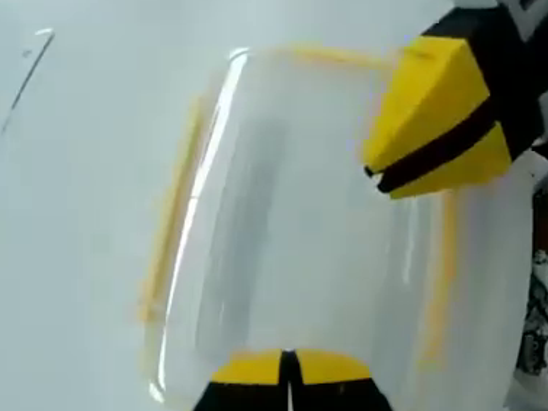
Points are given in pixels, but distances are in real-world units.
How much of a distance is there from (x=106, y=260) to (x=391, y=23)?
12.78 inches

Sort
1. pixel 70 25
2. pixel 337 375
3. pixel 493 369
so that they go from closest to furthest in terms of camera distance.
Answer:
1. pixel 337 375
2. pixel 493 369
3. pixel 70 25

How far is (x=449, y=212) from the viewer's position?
0.200 metres

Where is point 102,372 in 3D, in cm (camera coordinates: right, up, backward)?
(-13.1, -12.6, -18.0)

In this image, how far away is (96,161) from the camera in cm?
21.9

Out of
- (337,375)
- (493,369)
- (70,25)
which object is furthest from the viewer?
(70,25)

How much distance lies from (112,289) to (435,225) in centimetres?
23.8

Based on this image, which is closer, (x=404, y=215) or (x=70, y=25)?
(x=404, y=215)

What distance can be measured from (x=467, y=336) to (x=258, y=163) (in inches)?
7.90

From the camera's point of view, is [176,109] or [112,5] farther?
[112,5]

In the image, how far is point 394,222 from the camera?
0.655 ft

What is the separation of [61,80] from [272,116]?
0.762 feet

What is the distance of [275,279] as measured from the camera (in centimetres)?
19.4

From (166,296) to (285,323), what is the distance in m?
0.082

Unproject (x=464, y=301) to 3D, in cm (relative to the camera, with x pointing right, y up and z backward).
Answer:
(13.8, -7.0, -18.4)

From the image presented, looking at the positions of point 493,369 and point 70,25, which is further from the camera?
point 70,25

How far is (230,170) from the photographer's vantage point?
0.213m

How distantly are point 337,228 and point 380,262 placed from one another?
37 millimetres

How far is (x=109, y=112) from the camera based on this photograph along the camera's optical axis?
23.0 cm

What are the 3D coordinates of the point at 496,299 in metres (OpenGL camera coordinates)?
(0.170, -0.073, -0.182)

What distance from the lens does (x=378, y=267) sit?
19.3 cm

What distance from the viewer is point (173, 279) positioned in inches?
7.73

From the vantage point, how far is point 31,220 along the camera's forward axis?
21.1 centimetres
